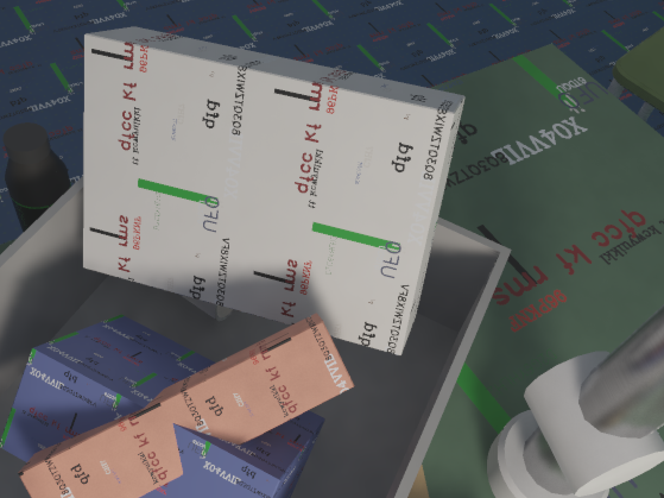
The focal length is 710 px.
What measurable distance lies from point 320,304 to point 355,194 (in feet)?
0.27

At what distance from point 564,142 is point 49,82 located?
144.8cm

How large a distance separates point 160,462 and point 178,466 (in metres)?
0.01

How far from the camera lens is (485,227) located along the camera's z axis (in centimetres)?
69.7

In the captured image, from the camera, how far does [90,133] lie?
0.47 metres

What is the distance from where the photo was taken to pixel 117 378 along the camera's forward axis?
0.44 metres

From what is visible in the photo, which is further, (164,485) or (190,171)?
(190,171)

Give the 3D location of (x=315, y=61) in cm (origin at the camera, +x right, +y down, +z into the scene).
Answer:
(-4.7, -52.9, 200.4)

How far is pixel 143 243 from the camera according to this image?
0.49 m

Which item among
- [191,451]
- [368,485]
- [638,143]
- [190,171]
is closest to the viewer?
[191,451]

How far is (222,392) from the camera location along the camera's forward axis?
41.6 cm

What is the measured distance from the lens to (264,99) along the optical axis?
0.42 metres

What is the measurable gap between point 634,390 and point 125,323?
13.45 inches

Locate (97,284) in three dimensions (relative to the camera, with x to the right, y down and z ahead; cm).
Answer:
(-19.5, 3.0, 59.7)

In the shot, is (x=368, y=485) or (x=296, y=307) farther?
(x=368, y=485)

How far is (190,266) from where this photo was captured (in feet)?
1.58

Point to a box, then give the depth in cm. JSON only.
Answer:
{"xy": [263, 181], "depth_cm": 44.4}

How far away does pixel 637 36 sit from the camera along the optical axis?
7.525 ft
